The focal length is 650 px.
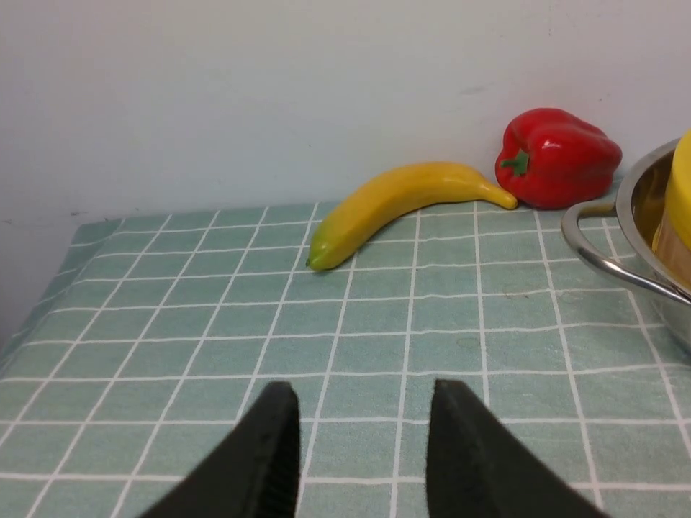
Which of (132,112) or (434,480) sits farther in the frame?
(132,112)

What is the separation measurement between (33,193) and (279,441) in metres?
0.593

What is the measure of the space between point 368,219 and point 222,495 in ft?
1.395

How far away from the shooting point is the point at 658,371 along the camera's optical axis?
0.361 meters

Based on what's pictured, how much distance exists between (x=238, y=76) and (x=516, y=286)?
0.278m

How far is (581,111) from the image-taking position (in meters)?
0.527

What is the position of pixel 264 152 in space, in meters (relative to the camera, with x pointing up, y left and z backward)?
(0.093, 0.071, -0.569)

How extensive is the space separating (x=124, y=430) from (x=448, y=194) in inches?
12.14

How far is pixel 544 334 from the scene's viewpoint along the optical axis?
1.310 ft

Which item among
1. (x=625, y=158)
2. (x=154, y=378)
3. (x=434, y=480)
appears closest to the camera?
(x=434, y=480)

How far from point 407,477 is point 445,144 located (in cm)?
31.3

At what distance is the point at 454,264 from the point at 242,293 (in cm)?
15.6

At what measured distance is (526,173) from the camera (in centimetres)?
50.1

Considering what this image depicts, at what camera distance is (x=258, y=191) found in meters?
0.591

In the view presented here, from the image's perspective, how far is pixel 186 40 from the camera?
20.39 inches

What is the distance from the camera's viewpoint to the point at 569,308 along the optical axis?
417 millimetres

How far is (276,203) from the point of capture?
0.597 meters

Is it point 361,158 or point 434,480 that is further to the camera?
point 361,158

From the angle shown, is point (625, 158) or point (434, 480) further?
point (625, 158)

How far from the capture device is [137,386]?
0.410 metres

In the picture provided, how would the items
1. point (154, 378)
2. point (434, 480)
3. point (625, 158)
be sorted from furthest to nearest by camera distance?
1. point (625, 158)
2. point (154, 378)
3. point (434, 480)

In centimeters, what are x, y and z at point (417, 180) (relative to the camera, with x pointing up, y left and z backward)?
(6.4, -5.8, -52.8)

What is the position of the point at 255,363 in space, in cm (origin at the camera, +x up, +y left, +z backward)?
(-6.6, 5.7, -41.1)
